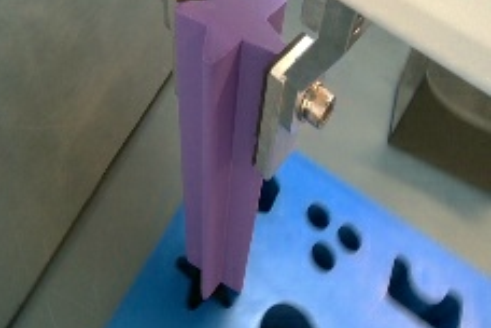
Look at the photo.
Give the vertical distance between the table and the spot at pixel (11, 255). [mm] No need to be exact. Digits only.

27

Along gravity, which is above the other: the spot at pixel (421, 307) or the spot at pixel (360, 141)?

spot at pixel (421, 307)

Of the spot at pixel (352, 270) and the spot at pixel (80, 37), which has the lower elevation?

spot at pixel (352, 270)

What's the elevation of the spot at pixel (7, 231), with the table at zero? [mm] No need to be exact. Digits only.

38

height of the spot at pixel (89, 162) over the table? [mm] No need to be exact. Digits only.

19

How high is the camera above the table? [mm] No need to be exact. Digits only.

277

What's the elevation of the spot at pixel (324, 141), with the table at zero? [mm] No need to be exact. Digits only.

0

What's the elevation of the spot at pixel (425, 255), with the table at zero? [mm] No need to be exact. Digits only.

49

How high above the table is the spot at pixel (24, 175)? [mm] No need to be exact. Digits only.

48

